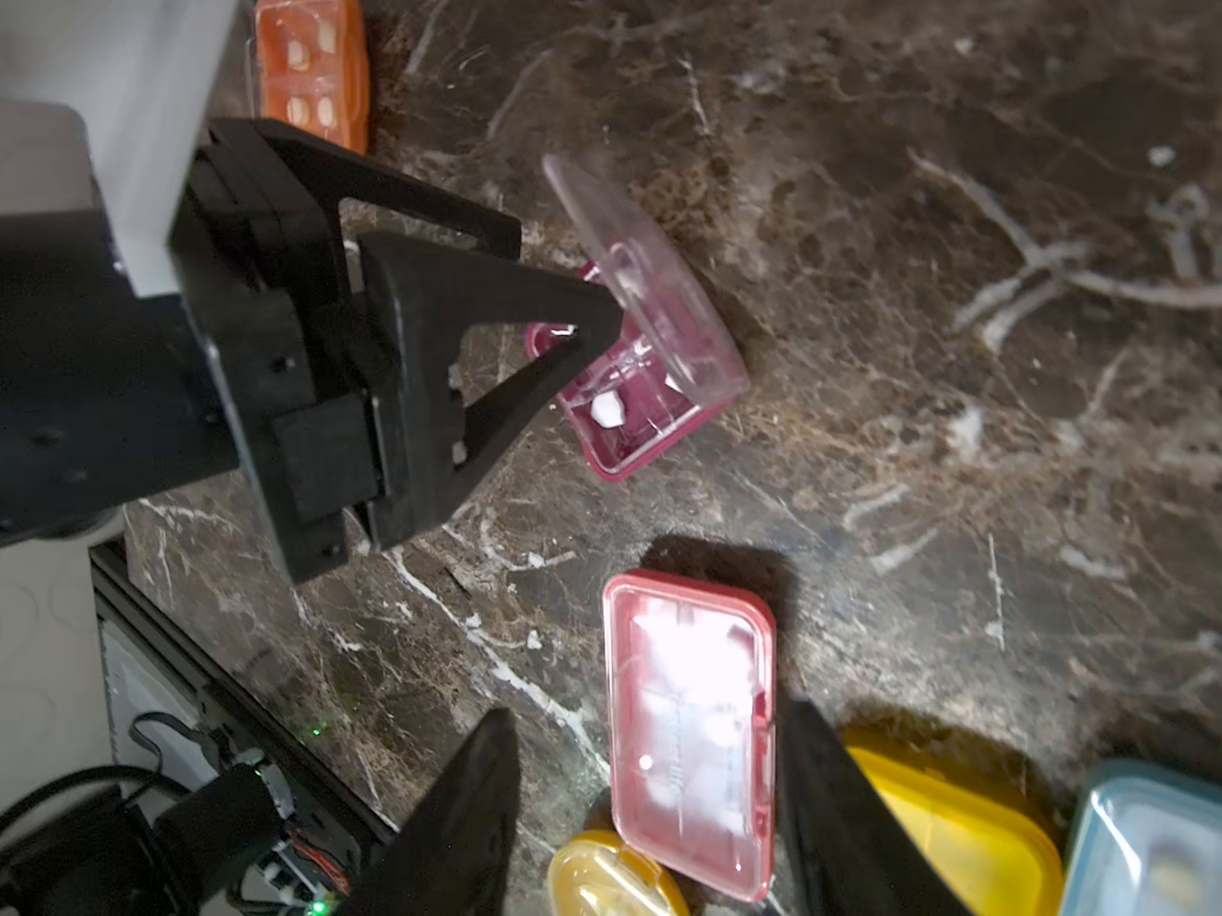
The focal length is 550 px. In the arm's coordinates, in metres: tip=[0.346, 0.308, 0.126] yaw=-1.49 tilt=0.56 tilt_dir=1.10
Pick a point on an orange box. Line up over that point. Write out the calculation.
Orange box: pixel (309, 21)
Going straight down, the gripper lands at: (805, 522)
Offset right in the picture ≈ -0.229 m
Offset up in the picture ≈ 0.188 m
Picture right, in the arm's axes = (cos(yaw), sin(yaw)) = (cos(-1.49), sin(-1.49)) = (0.081, -0.997)
Picture up, in the arm's axes = (-sin(yaw), cos(yaw)) = (0.997, 0.081)
Move = offset right * picture right + offset up * picture up = -0.229 * (0.081, -0.997) + 0.188 * (0.997, 0.081) = (0.169, 0.244) m
Goal = tip + move = (0.346, 0.308) + (0.169, 0.244) = (0.515, 0.552) m
Length of the move = sqrt(0.169^2 + 0.244^2) = 0.297 m
Lined up to begin with (within 0.02 m)? 0.297 >= 0.02, so no
